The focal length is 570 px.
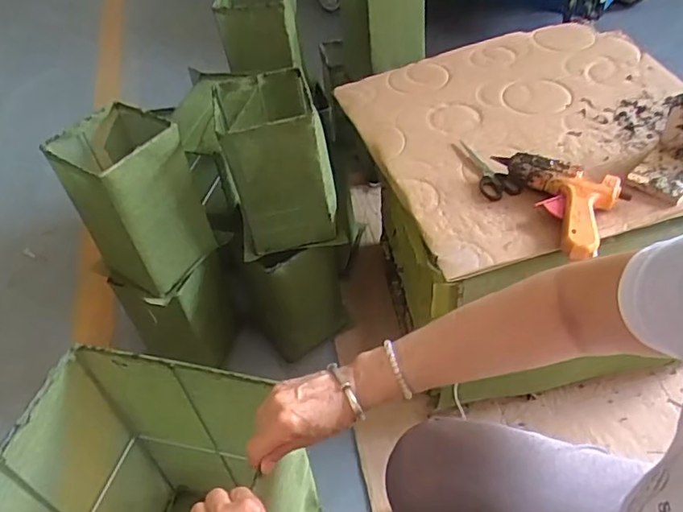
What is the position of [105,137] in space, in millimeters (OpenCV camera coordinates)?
(-359, -181, 869)

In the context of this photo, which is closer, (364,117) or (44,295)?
(364,117)

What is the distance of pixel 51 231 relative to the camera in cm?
140.6

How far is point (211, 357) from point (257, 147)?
43.6 centimetres

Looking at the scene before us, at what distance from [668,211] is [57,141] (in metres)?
0.881

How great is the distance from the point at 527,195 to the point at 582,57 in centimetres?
42.3

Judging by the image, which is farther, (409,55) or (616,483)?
(409,55)

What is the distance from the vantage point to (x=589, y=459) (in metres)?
0.490

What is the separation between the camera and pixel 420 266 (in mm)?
846

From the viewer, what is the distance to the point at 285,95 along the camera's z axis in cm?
90.9

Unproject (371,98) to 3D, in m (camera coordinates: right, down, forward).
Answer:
(0.058, -0.302, 1.097)

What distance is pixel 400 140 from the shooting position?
989 millimetres

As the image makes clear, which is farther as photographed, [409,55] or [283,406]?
[409,55]

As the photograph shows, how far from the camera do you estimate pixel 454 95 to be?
107.0 cm

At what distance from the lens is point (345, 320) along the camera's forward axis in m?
1.160

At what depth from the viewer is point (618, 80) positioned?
1.042 meters

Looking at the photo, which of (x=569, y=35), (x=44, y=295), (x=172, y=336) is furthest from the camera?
(x=44, y=295)

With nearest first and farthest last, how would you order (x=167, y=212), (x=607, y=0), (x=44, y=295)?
(x=167, y=212)
(x=44, y=295)
(x=607, y=0)

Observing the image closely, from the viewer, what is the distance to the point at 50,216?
5.655 feet

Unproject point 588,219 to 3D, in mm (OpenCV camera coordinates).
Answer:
(338, -50, 784)

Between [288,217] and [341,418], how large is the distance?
50.7cm

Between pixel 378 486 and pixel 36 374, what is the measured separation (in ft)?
2.263

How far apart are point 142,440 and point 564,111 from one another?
86.6cm
